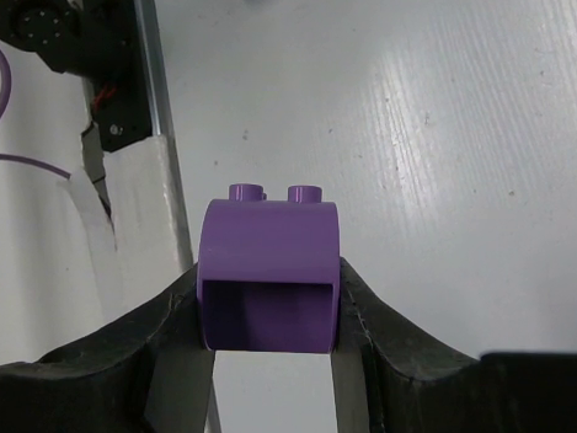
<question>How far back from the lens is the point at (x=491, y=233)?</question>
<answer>Roughly 31.4 cm.</answer>
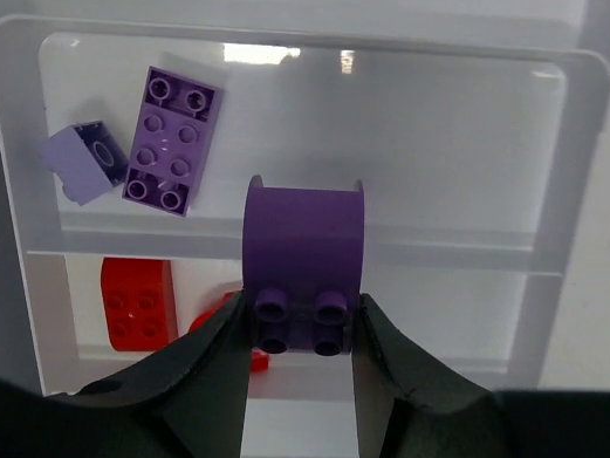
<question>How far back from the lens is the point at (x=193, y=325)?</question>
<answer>Roughly 24.7 cm.</answer>
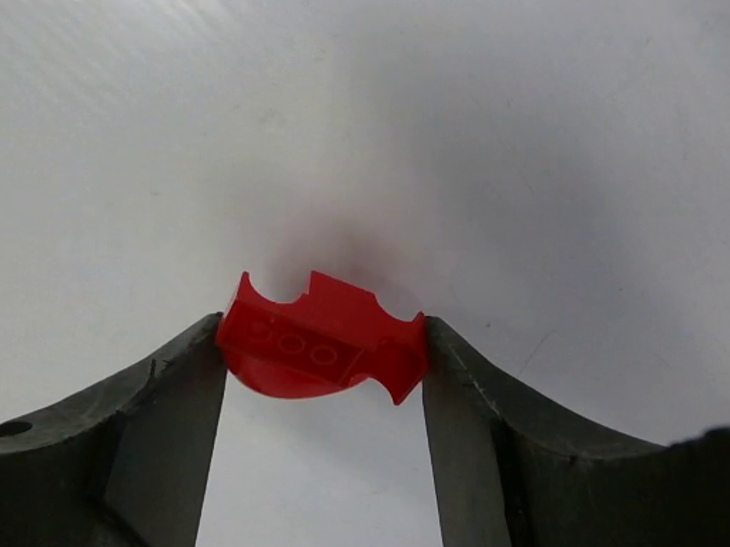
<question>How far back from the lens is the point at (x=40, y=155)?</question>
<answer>Roughly 14.8 cm.</answer>
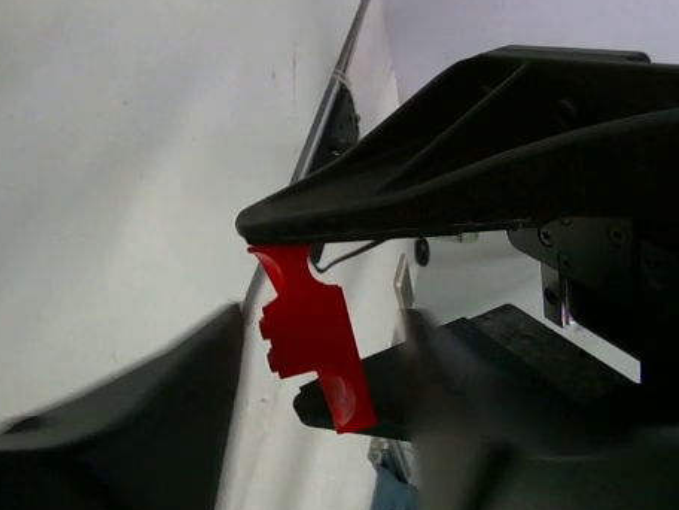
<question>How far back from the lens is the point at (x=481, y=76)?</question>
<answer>Roughly 14.9 cm.</answer>
